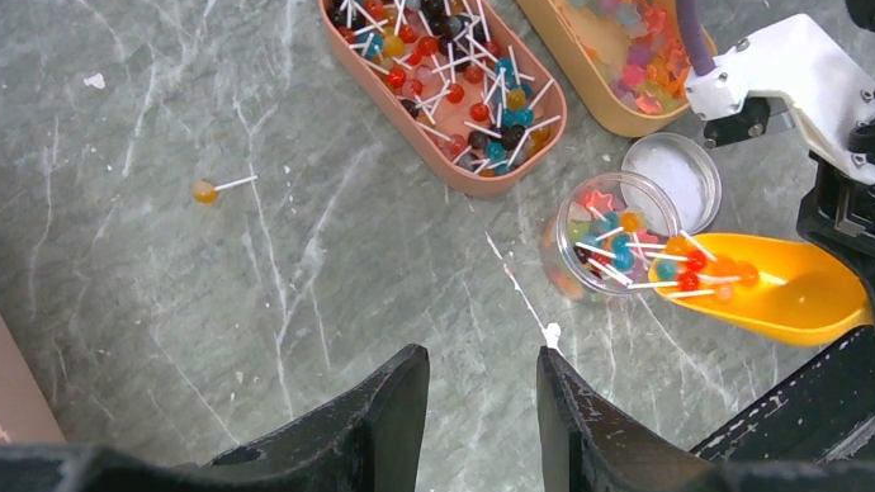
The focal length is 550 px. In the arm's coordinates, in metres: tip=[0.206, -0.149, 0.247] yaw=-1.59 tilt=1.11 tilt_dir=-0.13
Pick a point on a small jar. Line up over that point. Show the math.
Small jar: pixel (637, 195)
Where the gripper would land: (420, 386)
Offset right in the image ≈ 0.150 m
Offset up in the image ≈ 0.140 m
Image right, in the arm's axes = (cos(yaw), sin(yaw)) = (cos(-1.59), sin(-1.59)) = (-0.019, -1.000)
Image up, in the arm's axes = (-sin(yaw), cos(yaw)) = (1.000, -0.019)
Move = offset right × image right + offset up × image up = 0.150 × (-0.019, -1.000) + 0.140 × (1.000, -0.019) = (0.137, -0.153) m
New position = tip + move = (0.206, -0.149) + (0.137, -0.153) = (0.343, -0.302) m
Distance to move = √(0.137² + (-0.153)²) = 0.205 m
Already lined up (within 0.02 m)? 0.205 ≥ 0.02, so no
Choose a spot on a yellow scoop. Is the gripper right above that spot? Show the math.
Yellow scoop: pixel (805, 306)
Where the gripper would land: (420, 386)
Offset right in the image ≈ 0.201 m
Offset up in the image ≈ 0.043 m
Image right, in the arm's axes = (cos(yaw), sin(yaw)) = (cos(-1.59), sin(-1.59)) = (-0.019, -1.000)
Image up, in the arm's axes = (-sin(yaw), cos(yaw)) = (1.000, -0.019)
Move = offset right × image right + offset up × image up = 0.201 × (-0.019, -1.000) + 0.043 × (1.000, -0.019) = (0.039, -0.202) m
New position = tip + move = (0.206, -0.149) + (0.039, -0.202) = (0.245, -0.351) m
Distance to move = √(0.039² + (-0.202)²) = 0.206 m
Lined up (within 0.02 m)? 0.206 ≥ 0.02, so no
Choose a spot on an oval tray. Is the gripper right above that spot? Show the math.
Oval tray: pixel (472, 185)
Where the gripper would land: (420, 386)
Offset right in the image ≈ 0.027 m
Offset up in the image ≈ 0.137 m
Image right, in the arm's axes = (cos(yaw), sin(yaw)) = (cos(-1.59), sin(-1.59)) = (-0.019, -1.000)
Image up, in the arm's axes = (-sin(yaw), cos(yaw)) = (1.000, -0.019)
Move = offset right × image right + offset up × image up = 0.027 × (-0.019, -1.000) + 0.137 × (1.000, -0.019) = (0.136, -0.030) m
New position = tip + move = (0.206, -0.149) + (0.136, -0.030) = (0.342, -0.179) m
Distance to move = √(0.136² + (-0.030)²) = 0.139 m
Lined up (within 0.02 m)? 0.139 ≥ 0.02, so no
